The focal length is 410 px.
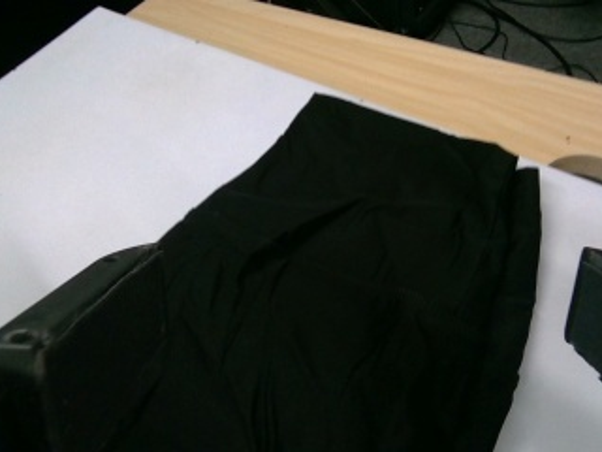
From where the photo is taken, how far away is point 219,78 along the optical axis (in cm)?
35.4

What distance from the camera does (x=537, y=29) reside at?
1225 mm

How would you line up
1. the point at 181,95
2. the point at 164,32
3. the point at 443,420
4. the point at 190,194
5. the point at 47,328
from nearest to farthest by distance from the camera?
the point at 47,328 → the point at 443,420 → the point at 190,194 → the point at 181,95 → the point at 164,32

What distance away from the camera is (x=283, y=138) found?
0.888 feet

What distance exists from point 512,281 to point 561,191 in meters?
0.064

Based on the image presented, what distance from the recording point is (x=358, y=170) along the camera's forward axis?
0.239 m

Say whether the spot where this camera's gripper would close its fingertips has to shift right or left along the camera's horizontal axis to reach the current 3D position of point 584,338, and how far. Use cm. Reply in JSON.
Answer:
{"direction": "right", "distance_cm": 4.0}

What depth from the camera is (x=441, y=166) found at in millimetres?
217

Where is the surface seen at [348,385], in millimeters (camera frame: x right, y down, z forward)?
(20, 65, 167)

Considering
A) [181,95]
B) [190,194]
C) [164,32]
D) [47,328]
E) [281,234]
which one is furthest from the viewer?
[164,32]

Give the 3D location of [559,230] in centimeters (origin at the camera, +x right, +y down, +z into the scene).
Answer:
(12.8, 0.2, 19.4)

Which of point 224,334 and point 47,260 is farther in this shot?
point 47,260

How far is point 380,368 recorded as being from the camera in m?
0.161

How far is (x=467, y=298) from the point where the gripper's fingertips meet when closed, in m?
0.083

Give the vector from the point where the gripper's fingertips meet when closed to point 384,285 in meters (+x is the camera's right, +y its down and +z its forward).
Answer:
(0.022, 0.020, 0.071)

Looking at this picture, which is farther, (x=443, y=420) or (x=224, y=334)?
(x=224, y=334)

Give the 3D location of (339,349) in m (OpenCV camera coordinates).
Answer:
(0.017, 0.053, 0.176)

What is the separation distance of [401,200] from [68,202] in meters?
0.253

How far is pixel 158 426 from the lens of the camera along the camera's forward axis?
0.196 meters

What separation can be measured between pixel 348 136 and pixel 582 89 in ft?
0.538

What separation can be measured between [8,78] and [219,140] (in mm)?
329

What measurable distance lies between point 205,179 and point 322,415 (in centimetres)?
18.0

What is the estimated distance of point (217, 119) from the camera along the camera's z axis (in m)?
0.323

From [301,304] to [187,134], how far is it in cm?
18.9

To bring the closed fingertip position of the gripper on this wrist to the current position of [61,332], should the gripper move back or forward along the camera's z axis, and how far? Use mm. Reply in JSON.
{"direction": "back", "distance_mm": 57}

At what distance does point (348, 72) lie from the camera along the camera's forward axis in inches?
13.51
